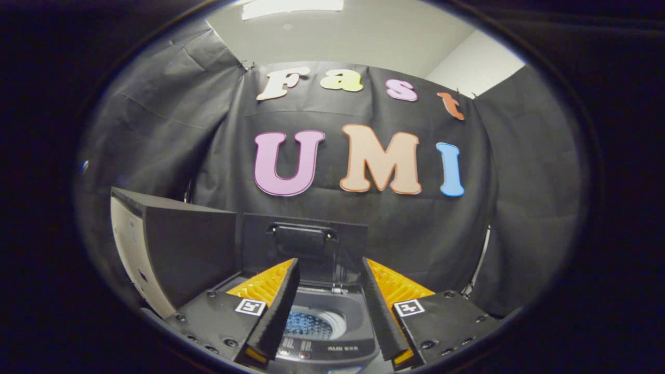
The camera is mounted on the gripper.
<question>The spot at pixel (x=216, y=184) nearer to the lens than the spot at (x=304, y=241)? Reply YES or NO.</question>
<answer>NO</answer>
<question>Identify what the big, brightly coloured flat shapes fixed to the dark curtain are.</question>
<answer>Letters of the alphabet</answer>
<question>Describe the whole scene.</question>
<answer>A fisheye view shows a gripper with two black and yellow fingers in front of an open-topped machine that looks like a small washing machine. Black curtains hang behind it, with colourful letters spelling "Fast UMI". A pale ceiling with a bright light is visible at the top.</answer>
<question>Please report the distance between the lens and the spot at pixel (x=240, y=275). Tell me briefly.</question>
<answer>I'd say 38.3 centimeters.</answer>
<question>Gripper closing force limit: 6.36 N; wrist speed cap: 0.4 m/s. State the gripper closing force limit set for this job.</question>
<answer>The gripper closing force limit is 6.36 N.</answer>
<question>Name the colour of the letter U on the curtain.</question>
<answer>Light purple or pink</answer>
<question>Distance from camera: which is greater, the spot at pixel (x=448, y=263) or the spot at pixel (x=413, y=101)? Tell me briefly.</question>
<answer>The more distant is the spot at pixel (x=413, y=101).</answer>
